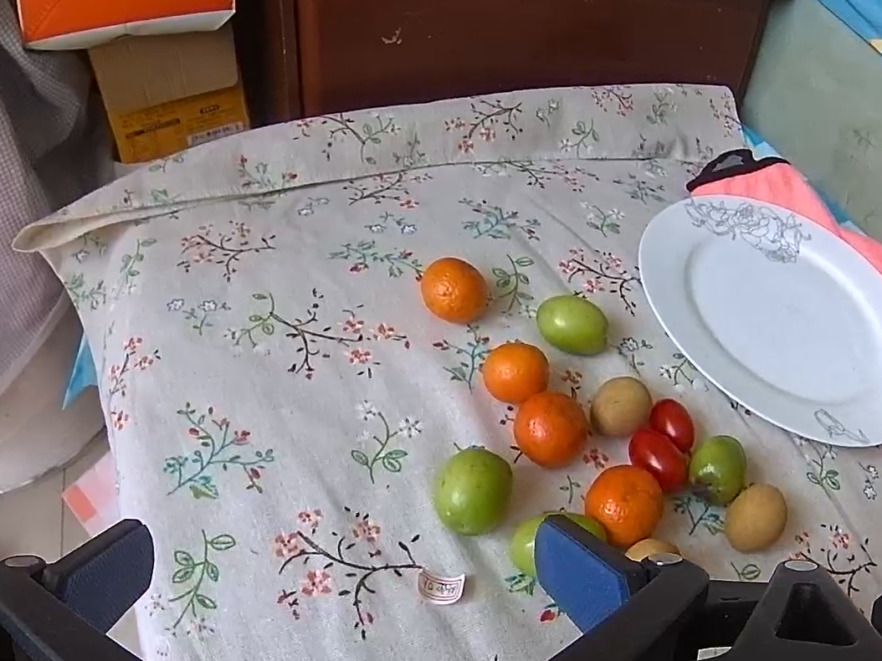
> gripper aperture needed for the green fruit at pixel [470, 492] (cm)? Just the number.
2.9
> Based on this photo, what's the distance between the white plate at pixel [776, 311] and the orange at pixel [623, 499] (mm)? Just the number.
195
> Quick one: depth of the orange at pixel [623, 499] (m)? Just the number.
0.215
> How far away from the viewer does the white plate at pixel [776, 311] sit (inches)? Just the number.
12.1
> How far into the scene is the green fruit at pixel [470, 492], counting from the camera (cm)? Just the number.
22.3
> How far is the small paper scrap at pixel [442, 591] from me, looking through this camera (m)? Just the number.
0.221
